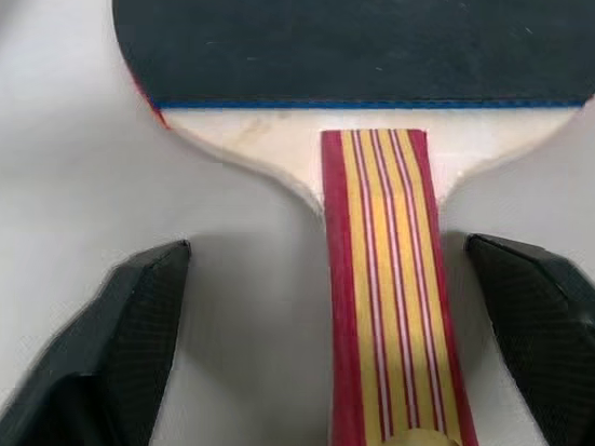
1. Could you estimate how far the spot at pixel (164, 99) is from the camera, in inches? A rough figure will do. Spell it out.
Four inches
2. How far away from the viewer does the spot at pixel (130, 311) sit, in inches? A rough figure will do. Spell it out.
Three inches
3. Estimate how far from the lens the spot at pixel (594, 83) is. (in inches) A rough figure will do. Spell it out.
Five inches
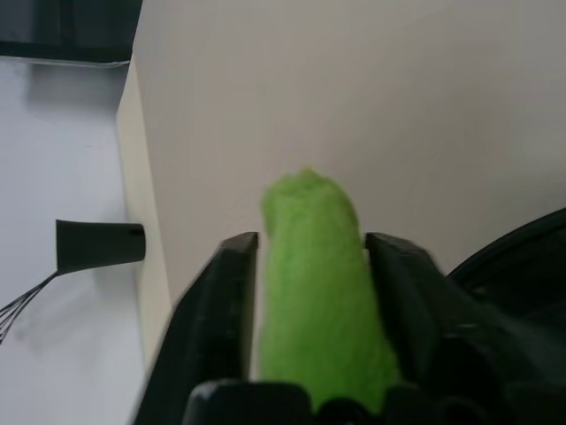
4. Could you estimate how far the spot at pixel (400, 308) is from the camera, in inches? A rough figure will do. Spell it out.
Three inches
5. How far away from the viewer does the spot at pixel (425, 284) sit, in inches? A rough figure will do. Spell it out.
Three inches
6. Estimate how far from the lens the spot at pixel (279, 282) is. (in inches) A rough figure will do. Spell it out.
Three inches
